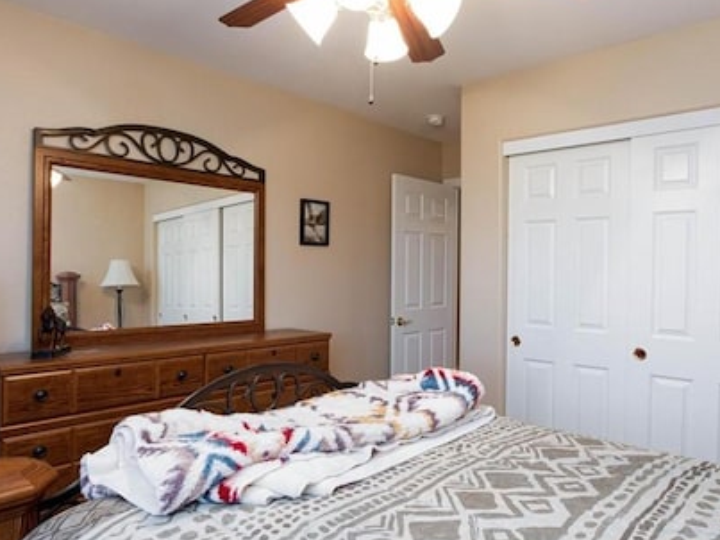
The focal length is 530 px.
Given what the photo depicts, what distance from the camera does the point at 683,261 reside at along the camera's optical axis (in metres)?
2.48

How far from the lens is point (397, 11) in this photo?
1.79 meters

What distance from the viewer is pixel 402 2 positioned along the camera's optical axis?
175cm

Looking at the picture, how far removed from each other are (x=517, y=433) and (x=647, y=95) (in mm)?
1955

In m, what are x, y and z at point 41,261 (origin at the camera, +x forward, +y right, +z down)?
(2.70, -1.48, -0.04)

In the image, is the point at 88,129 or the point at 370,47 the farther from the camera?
the point at 88,129

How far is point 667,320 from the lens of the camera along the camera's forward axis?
99.4 inches

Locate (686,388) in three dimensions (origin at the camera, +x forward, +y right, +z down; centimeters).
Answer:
(245, 164, 60)

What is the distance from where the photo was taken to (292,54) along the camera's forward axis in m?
3.01

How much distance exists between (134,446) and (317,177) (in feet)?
9.05

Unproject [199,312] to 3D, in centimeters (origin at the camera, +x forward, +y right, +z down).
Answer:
(325, -93, 25)

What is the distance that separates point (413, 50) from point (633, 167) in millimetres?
1445

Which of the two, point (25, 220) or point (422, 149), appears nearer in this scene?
point (25, 220)

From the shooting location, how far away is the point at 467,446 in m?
1.62

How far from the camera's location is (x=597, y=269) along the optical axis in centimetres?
281

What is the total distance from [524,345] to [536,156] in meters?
1.15

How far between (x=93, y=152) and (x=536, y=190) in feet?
7.94

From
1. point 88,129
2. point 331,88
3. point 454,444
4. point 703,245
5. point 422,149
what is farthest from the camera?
point 422,149

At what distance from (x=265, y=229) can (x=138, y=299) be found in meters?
0.89

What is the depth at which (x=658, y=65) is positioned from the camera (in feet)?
8.39

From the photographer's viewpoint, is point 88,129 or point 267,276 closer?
point 88,129

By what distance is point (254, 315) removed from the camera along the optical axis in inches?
136

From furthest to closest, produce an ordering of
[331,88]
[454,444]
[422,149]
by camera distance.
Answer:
[422,149]
[331,88]
[454,444]
